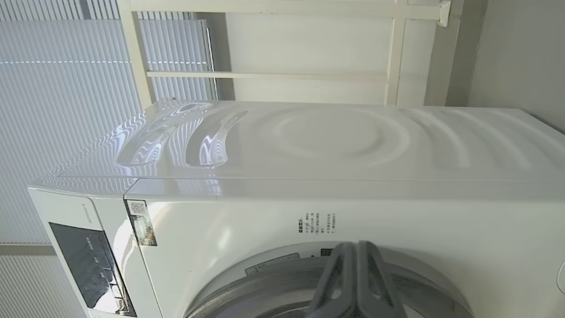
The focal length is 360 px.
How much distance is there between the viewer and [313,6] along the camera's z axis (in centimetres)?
108.7

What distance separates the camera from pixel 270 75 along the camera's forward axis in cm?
123.5

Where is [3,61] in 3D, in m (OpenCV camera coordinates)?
(-0.947, -0.331, 1.387)

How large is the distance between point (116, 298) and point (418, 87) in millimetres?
1101

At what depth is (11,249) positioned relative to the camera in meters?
1.699

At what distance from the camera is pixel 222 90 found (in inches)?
50.69

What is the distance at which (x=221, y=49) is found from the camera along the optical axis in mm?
1243

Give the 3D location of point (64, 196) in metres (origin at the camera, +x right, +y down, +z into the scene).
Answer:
(-0.234, 0.042, 0.422)

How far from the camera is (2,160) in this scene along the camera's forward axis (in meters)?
1.537

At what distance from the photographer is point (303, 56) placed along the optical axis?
121.6 centimetres

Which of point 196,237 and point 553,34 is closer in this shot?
point 196,237

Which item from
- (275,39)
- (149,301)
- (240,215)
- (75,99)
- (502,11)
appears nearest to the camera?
(240,215)

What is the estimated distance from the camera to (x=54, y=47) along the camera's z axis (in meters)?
1.353

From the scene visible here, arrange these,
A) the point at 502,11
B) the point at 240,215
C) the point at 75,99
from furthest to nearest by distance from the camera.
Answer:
the point at 75,99
the point at 502,11
the point at 240,215

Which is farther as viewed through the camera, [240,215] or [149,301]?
[149,301]

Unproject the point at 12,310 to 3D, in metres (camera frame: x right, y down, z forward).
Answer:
(-1.312, 0.743, 1.854)

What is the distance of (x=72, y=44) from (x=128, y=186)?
3.733 ft

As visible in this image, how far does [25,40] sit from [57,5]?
0.581 feet

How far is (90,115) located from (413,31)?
118.0 centimetres

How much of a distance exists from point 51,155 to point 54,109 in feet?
0.611

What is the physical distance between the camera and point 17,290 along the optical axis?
1799 mm

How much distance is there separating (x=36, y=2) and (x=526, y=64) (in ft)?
4.826
